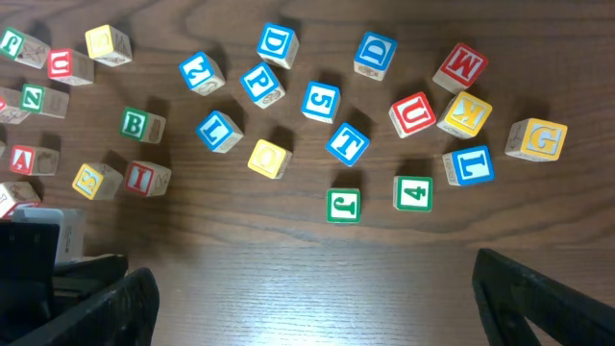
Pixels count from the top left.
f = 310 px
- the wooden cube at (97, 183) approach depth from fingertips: 219 millimeters.
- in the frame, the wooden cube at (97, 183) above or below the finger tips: Above.
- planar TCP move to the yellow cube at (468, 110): Right 142 millimeters / up 8 millimeters.
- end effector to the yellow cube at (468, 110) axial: 197 millimeters.
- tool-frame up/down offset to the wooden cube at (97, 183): Down 76 millimeters.
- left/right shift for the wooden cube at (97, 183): Left 220 millimeters.
